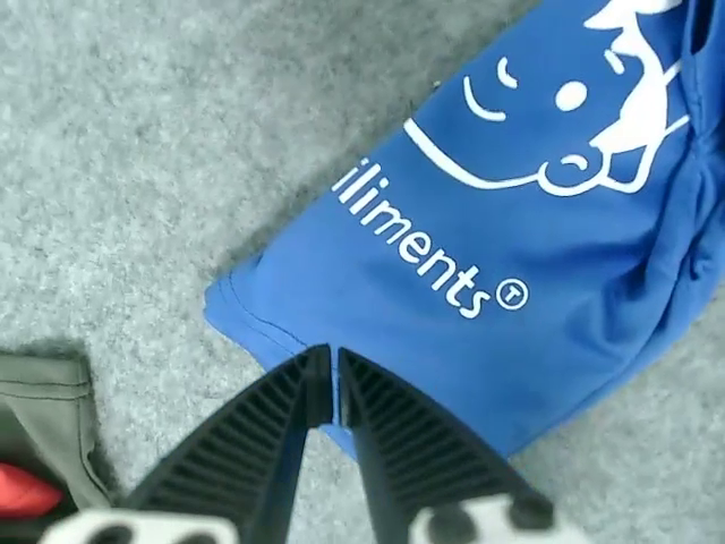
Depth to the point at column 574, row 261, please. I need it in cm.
Approximately 20.5cm.
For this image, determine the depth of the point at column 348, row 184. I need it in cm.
Approximately 19.2cm.
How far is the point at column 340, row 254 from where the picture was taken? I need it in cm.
Approximately 20.2cm.
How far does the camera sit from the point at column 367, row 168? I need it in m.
Approximately 0.191m.
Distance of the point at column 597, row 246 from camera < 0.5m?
Yes.
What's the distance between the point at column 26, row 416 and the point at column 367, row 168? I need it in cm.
Approximately 18.9cm.
